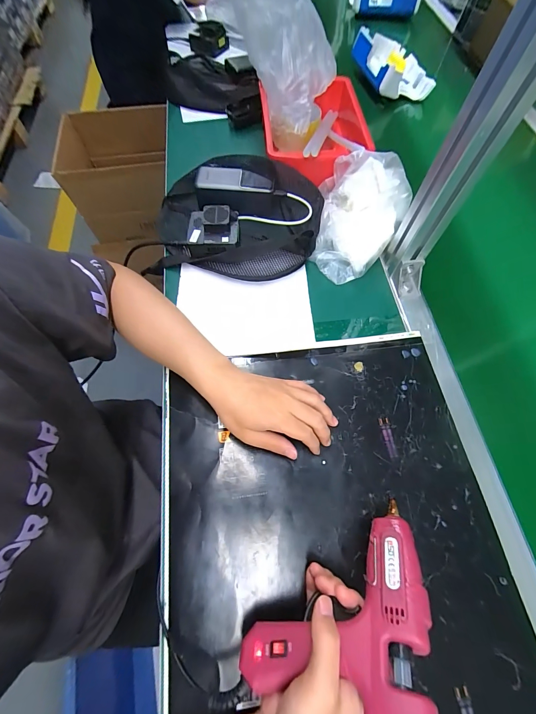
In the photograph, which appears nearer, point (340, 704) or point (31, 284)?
point (340, 704)

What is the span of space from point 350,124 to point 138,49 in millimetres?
605

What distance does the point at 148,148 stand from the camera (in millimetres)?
945

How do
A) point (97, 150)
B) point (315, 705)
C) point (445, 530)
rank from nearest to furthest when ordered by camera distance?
point (315, 705), point (445, 530), point (97, 150)

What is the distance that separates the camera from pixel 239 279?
18.63 inches

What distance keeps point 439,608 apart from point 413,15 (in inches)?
57.30

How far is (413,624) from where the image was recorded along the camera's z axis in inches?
9.14

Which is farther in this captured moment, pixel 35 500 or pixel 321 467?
pixel 321 467

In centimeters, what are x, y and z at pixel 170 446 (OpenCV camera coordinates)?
(-11.8, 10.8, 37.1)

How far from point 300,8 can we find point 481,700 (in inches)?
34.84

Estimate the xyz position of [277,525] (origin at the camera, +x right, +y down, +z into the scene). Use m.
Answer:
(0.010, 0.188, 0.340)

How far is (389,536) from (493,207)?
2.800 feet

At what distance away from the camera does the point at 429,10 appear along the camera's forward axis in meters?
0.92

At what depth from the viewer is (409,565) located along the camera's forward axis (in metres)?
0.26

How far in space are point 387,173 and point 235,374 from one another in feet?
1.27

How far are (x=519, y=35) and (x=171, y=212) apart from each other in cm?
46.9

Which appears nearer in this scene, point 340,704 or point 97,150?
point 340,704

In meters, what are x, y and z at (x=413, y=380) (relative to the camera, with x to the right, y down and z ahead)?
(0.196, 0.031, 0.411)

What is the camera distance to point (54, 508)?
0.871ft

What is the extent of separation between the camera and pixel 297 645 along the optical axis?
25.0 cm

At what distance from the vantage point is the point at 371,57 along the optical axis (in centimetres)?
72.2

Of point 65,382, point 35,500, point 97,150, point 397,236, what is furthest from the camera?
point 97,150

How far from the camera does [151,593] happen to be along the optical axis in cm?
45.4
